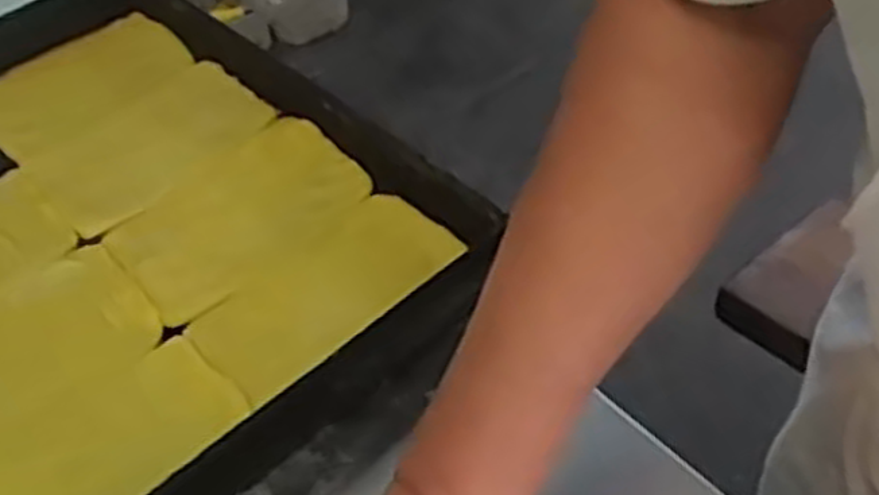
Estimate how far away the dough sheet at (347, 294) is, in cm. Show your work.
Opposite edges: (219, 372), (423, 215)
True size ≈ 13.6 cm
Size in the image = √((423 - 219)² + (372 - 215)²) = 257 px
Focal length ≈ 1020 px
Distance from the camera = focal length · true size / size in the image = 1020 · 13.6 / 257 = 54.0 cm
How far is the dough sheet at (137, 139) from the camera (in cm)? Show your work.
Opposite edges: (52, 202), (249, 91)
True size ≈ 14.0 cm
Size in the image = √((249 - 52)² + (202 - 91)²) = 226 px
Distance from the camera = focal length · true size / size in the image = 1020 · 14.0 / 226 = 63.2 cm
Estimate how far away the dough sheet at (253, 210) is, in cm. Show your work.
Opposite edges: (139, 283), (344, 154)
True size ≈ 13.9 cm
Size in the image = √((344 - 139)² + (283 - 154)²) = 242 px
Distance from the camera = focal length · true size / size in the image = 1020 · 13.9 / 242 = 58.6 cm
